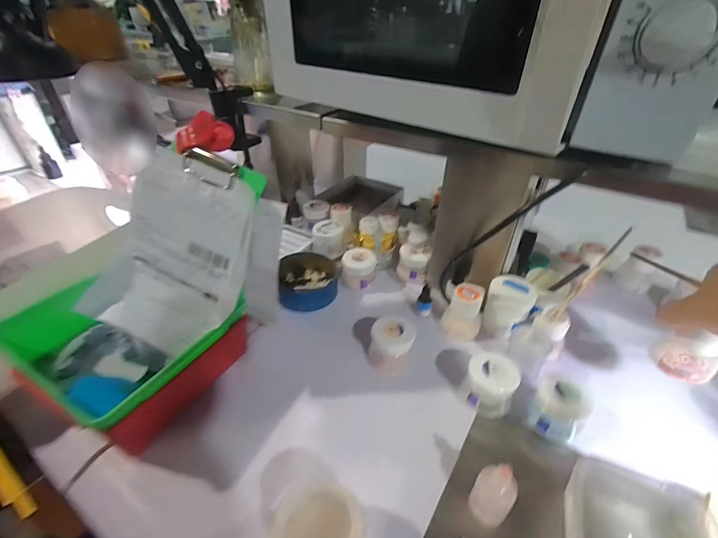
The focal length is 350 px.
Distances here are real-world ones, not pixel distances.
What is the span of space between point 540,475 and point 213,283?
376 mm

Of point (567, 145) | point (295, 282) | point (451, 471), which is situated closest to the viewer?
point (567, 145)

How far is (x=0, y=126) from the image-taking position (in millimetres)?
878

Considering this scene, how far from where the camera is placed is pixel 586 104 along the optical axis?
0.922ft

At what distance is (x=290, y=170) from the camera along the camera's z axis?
2.124 ft

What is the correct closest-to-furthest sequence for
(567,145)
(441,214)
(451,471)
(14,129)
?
(567,145) → (451,471) → (441,214) → (14,129)

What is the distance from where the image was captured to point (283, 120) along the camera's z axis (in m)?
0.594

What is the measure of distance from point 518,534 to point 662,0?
1.351 feet

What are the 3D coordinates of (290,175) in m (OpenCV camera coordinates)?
(-0.128, -0.174, 0.652)

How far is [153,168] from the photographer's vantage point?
1.197 feet

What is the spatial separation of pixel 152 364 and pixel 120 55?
0.908 metres

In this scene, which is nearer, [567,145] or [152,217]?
[567,145]

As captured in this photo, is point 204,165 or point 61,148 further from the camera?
point 61,148

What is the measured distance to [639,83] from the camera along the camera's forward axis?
0.846 ft

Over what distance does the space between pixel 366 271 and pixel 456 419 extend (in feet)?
0.781

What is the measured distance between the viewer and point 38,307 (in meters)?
0.335

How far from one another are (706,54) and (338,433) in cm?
42.0

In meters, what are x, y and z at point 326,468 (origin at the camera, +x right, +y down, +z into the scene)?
(-0.031, 0.188, 0.331)

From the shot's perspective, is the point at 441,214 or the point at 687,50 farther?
the point at 441,214

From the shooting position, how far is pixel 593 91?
27.4 cm

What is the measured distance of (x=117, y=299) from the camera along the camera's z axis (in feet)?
1.264

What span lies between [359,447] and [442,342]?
0.173 meters

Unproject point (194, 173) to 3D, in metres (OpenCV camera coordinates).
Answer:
(-0.167, -0.097, 0.356)
